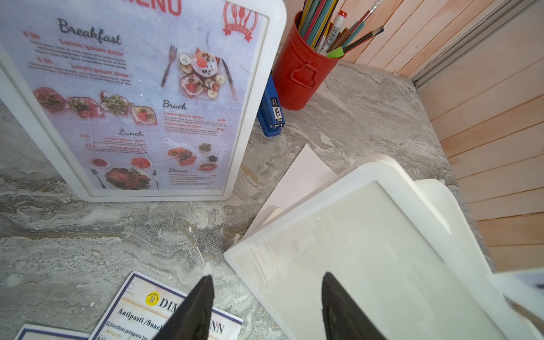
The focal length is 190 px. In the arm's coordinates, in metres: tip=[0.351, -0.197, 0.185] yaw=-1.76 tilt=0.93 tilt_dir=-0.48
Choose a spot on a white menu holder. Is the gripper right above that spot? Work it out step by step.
White menu holder: pixel (365, 230)
Going straight down, the gripper lands at: (220, 270)
Gap right in the image ≈ 0.063 m
Gap up in the image ≈ 0.024 m
Image right, in the arm's axes = (cos(yaw), sin(yaw)) = (cos(-1.76), sin(-1.76)) = (-0.188, -0.982)
Image up, in the arm's axes = (-sin(yaw), cos(yaw)) = (0.982, -0.188)
Move = gap right × image right + gap up × image up = 0.063 × (-0.188, -0.982) + 0.024 × (0.982, -0.188) = (0.012, -0.066) m
New position = tip + move = (0.351, -0.197) + (0.012, -0.066) = (0.363, -0.263) m
Distance to move = √(0.012² + (-0.066)²) = 0.067 m
Lined up (within 0.02 m)? 0.067 ≥ 0.02, so no
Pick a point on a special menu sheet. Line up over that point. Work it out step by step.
Special menu sheet: pixel (135, 71)
Going straight down, the gripper lands at: (220, 270)
Gap right in the image ≈ -0.086 m
Gap up in the image ≈ 0.114 m
Image right, in the arm's axes = (cos(yaw), sin(yaw)) = (cos(-1.76), sin(-1.76)) = (-0.188, -0.982)
Image up, in the arm's axes = (-sin(yaw), cos(yaw)) = (0.982, -0.188)
Move = gap right × image right + gap up × image up = -0.086 × (-0.188, -0.982) + 0.114 × (0.982, -0.188) = (0.128, 0.063) m
New position = tip + move = (0.351, -0.197) + (0.128, 0.063) = (0.479, -0.134) m
Distance to move = √(0.128² + 0.063²) = 0.143 m
Lined up already (within 0.02 m)? 0.143 ≥ 0.02, so no
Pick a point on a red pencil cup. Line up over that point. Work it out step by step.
Red pencil cup: pixel (303, 67)
Going straight down, the gripper lands at: (220, 270)
Gap right in the image ≈ 0.087 m
Gap up in the image ≈ 0.262 m
Image right, in the arm's axes = (cos(yaw), sin(yaw)) = (cos(-1.76), sin(-1.76)) = (-0.188, -0.982)
Image up, in the arm's axes = (-sin(yaw), cos(yaw)) = (0.982, -0.188)
Move = gap right × image right + gap up × image up = 0.087 × (-0.188, -0.982) + 0.262 × (0.982, -0.188) = (0.241, -0.135) m
New position = tip + move = (0.351, -0.197) + (0.241, -0.135) = (0.592, -0.332) m
Distance to move = √(0.241² + (-0.135)²) = 0.276 m
Lined up already (within 0.02 m)? 0.276 ≥ 0.02, so no
